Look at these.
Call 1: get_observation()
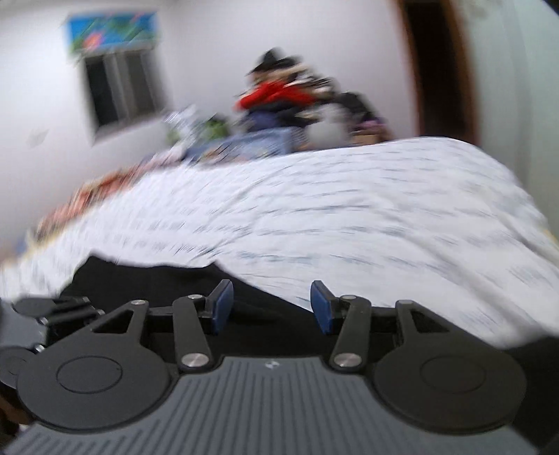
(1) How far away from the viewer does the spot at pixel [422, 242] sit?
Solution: 212 millimeters
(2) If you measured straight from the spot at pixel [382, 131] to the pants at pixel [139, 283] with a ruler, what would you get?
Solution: 2415 millimeters
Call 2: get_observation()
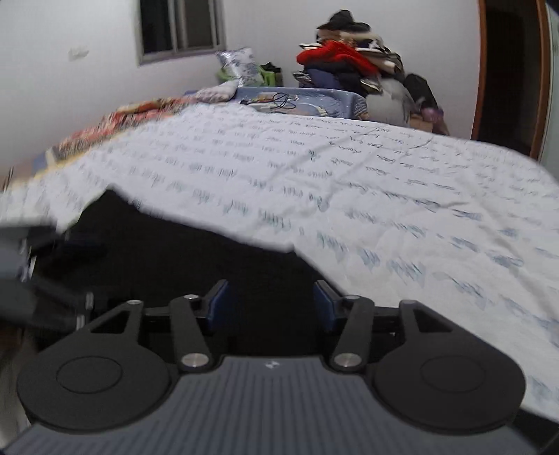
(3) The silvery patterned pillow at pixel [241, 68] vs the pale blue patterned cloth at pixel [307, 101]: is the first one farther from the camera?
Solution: Yes
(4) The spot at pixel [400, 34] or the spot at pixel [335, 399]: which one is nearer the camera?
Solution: The spot at pixel [335, 399]
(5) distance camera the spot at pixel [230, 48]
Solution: 2670 millimeters
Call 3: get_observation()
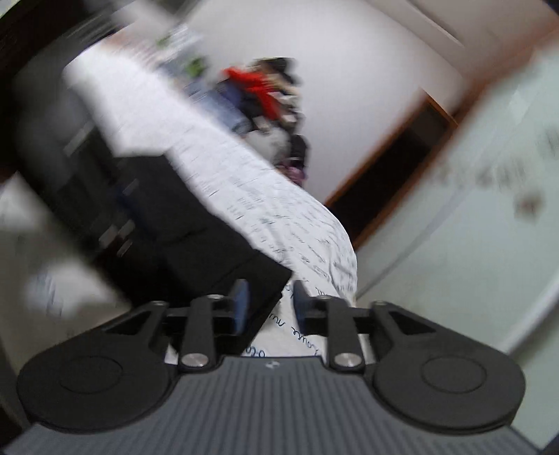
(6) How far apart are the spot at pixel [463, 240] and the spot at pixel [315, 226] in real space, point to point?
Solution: 488 millimeters
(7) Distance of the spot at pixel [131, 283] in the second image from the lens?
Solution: 186 millimeters
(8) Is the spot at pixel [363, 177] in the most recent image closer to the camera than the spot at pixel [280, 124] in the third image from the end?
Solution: No
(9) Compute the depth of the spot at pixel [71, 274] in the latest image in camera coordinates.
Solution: 143 millimeters
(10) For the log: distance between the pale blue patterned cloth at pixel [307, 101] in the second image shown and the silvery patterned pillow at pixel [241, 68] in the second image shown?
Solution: 1712 millimeters
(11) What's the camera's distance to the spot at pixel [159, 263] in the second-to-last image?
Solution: 205 millimeters
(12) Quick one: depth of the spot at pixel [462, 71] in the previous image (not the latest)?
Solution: 1573 millimeters
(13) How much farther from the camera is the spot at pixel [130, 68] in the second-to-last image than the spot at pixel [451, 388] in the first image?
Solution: 1960 millimeters
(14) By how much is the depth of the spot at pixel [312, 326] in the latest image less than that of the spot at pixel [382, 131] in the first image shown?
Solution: 2077 millimeters
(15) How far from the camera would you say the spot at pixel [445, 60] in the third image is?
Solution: 2123 millimeters
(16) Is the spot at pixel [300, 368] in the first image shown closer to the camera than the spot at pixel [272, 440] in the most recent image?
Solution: No
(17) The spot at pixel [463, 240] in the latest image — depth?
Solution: 650 millimeters
